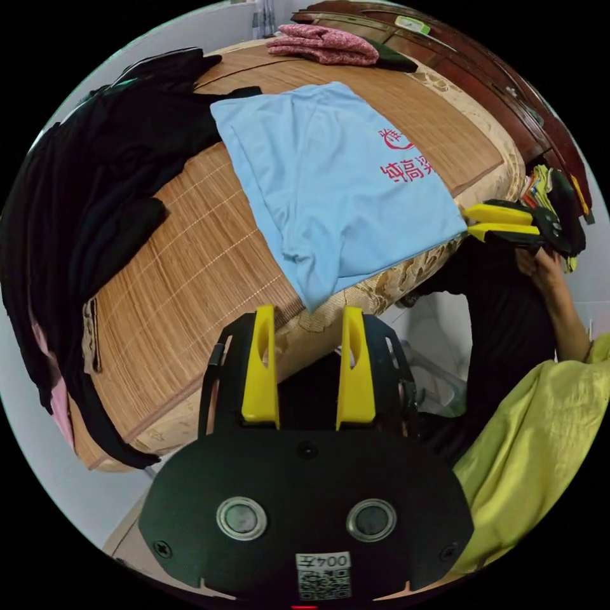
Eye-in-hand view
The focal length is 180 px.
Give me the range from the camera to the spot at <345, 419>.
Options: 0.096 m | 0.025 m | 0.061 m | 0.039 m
0.061 m
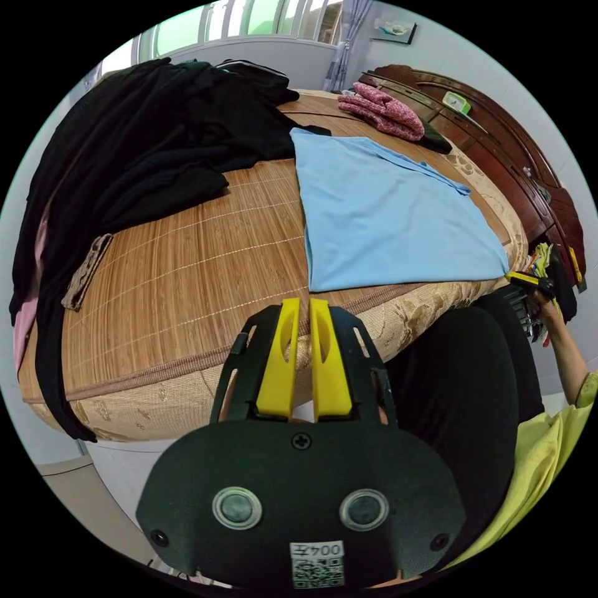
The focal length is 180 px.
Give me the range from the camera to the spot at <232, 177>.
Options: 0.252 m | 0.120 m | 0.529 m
0.252 m
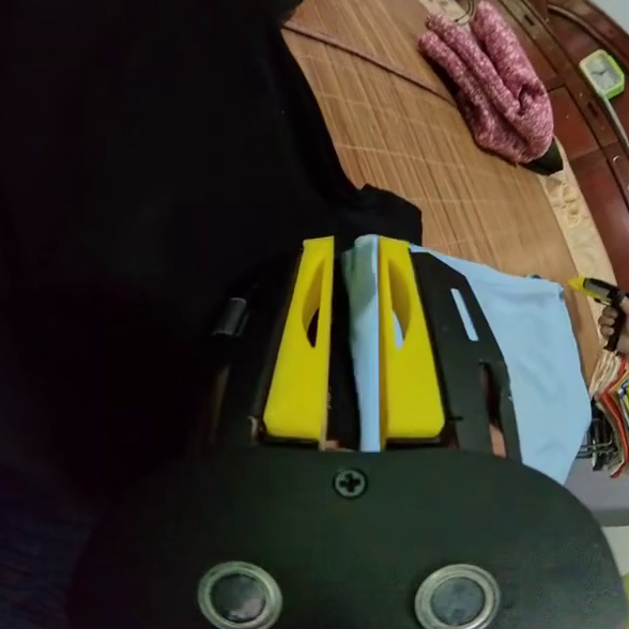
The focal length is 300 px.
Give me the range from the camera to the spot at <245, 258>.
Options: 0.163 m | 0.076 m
0.163 m
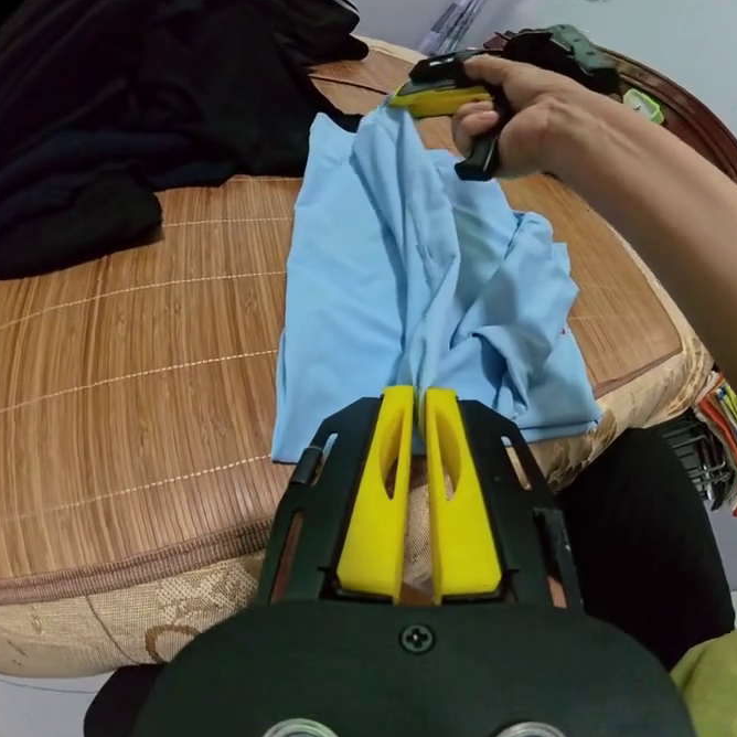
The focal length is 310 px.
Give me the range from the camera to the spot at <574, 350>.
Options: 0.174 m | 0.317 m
0.317 m
